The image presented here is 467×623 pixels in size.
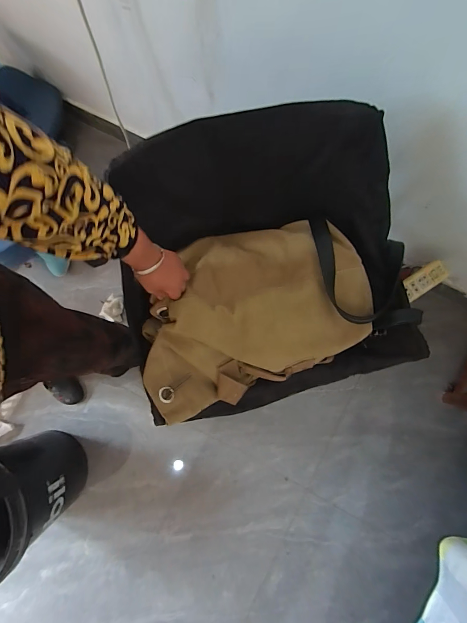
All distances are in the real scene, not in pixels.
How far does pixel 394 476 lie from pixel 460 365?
0.423 m

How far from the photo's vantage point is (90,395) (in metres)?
1.100

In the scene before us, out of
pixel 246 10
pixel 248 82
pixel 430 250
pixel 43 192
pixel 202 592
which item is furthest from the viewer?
pixel 202 592

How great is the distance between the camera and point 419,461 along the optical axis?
103.8 cm

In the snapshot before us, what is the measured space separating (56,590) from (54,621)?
8.9 cm

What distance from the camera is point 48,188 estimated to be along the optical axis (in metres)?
0.280

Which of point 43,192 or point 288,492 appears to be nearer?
point 43,192

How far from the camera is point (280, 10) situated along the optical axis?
53.4cm

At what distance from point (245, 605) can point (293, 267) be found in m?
1.100

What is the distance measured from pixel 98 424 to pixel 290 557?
78.8 cm

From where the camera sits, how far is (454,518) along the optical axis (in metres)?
1.009

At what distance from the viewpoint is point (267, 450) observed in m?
1.050

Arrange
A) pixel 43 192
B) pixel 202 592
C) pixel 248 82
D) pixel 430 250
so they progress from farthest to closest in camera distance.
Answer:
1. pixel 202 592
2. pixel 430 250
3. pixel 248 82
4. pixel 43 192

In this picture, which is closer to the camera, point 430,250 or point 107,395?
point 430,250

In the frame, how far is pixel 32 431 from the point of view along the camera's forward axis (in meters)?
1.089

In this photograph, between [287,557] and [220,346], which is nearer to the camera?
[220,346]

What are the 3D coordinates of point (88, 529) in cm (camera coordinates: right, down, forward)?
(-48.4, 72.7, 103.4)

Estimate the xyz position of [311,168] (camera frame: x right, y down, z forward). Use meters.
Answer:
(0.144, -0.261, 0.569)

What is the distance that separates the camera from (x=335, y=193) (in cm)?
60.3

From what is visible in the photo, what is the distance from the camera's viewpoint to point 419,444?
1.049 metres

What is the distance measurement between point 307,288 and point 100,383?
84.2cm

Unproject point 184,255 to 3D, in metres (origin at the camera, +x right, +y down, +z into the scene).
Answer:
(-0.100, -0.114, 0.635)

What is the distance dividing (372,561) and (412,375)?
0.607 meters
